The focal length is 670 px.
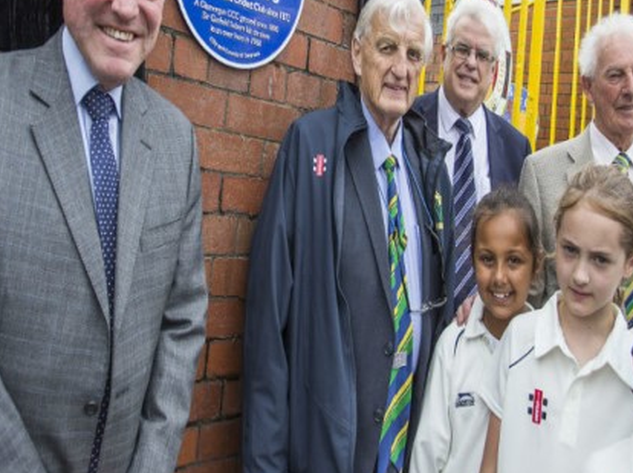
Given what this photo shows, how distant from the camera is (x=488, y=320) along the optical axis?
2.13 m

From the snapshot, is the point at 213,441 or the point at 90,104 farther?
the point at 213,441

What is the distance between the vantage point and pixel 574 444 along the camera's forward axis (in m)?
1.70

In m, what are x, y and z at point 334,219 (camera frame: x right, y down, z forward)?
(0.05, -0.05, 2.05)

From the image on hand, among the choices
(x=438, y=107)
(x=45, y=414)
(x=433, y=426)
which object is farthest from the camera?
(x=438, y=107)

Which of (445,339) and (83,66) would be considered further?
(445,339)

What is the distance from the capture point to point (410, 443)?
2.18m

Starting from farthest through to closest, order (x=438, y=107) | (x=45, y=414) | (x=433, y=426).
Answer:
(x=438, y=107), (x=433, y=426), (x=45, y=414)

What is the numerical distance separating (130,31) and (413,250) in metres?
1.16

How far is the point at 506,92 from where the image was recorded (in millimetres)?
3506

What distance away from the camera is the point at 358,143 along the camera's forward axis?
2.14 m

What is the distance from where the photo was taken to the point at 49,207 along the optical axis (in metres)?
1.32

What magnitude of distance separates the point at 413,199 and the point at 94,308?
4.00 feet

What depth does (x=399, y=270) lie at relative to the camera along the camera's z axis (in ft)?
7.01

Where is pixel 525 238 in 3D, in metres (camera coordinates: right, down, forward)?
(0.65, 0.00, 2.10)

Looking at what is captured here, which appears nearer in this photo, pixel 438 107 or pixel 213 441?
pixel 213 441

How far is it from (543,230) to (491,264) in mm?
496

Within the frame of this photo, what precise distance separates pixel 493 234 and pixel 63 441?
4.47ft

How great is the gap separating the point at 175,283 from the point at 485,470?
0.98 m

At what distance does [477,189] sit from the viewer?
8.58 ft

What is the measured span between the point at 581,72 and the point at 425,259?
1.26m

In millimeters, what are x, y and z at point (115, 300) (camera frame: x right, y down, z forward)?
(-411, 130, 1390)

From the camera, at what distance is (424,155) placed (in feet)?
7.66
